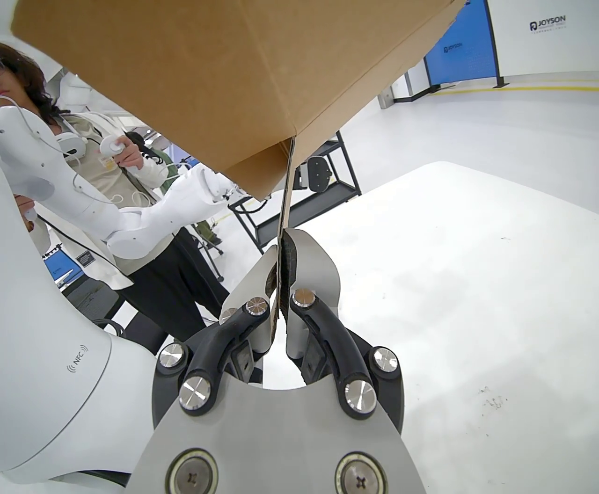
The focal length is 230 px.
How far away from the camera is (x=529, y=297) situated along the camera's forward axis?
0.877ft

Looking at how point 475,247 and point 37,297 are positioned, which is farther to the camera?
point 475,247

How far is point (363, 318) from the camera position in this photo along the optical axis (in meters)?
0.372

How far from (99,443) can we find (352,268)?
46.8cm

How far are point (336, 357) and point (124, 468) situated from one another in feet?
1.349

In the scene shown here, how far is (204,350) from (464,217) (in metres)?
0.518

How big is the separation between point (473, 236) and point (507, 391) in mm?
255

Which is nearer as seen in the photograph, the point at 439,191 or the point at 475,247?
the point at 475,247

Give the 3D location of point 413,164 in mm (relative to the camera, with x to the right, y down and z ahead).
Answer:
(1184, -777, 2055)

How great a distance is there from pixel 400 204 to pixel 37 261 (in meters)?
0.683

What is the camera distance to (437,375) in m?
0.261

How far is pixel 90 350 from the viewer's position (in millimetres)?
313

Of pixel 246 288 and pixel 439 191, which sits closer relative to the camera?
pixel 246 288

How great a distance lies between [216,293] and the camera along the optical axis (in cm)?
100.3

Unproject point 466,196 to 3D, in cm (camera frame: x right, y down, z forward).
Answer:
(38.4, -10.8, 46.1)

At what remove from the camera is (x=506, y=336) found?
25.2 centimetres

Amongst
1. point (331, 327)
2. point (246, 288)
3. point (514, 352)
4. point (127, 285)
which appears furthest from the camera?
point (127, 285)

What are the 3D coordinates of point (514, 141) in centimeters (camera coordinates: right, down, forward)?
(180.2, -84.4, 160.7)

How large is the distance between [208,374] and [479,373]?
31.8 cm

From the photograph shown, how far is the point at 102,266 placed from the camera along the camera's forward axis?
656 mm

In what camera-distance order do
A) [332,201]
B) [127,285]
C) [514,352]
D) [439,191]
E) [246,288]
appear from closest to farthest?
[246,288], [514,352], [439,191], [127,285], [332,201]

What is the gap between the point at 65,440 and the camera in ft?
0.800

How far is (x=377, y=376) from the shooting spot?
6.8 centimetres
